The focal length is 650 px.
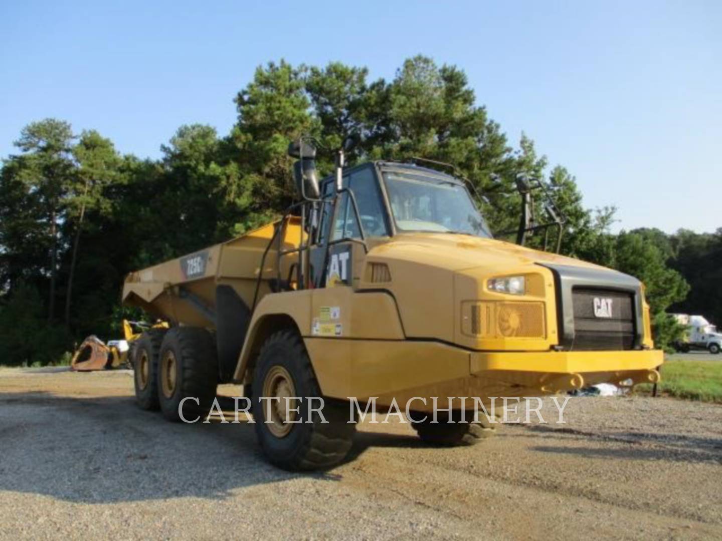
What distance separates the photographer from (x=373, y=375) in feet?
16.2

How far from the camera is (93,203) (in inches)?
1720

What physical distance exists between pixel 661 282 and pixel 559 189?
5.76 meters

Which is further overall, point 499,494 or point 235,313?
point 235,313

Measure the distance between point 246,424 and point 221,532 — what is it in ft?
14.5

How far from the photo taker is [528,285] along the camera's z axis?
4434mm

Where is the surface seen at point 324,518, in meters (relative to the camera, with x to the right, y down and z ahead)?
(-0.25, 1.71, 4.48)

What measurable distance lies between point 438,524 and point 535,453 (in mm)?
2632

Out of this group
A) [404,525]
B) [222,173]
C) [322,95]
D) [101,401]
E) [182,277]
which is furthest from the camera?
[322,95]

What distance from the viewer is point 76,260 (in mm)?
45656

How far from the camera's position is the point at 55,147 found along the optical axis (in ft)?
147

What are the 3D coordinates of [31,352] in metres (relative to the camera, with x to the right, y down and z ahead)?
(-20.06, 4.99, 39.50)

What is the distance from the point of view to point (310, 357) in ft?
18.3

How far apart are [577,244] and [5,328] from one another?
35027 millimetres

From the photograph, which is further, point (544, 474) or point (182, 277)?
point (182, 277)

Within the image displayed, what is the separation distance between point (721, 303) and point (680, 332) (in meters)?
54.5

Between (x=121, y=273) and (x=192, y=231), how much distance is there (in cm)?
1613

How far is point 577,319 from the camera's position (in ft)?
15.3

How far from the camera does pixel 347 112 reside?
31.7 m

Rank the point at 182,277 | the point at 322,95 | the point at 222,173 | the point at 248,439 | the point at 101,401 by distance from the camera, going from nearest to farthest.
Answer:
the point at 248,439
the point at 182,277
the point at 101,401
the point at 222,173
the point at 322,95

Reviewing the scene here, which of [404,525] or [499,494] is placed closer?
[404,525]

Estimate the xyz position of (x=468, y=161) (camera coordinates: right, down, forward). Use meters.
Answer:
(4.33, -4.43, 26.25)

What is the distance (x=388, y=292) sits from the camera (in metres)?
4.88
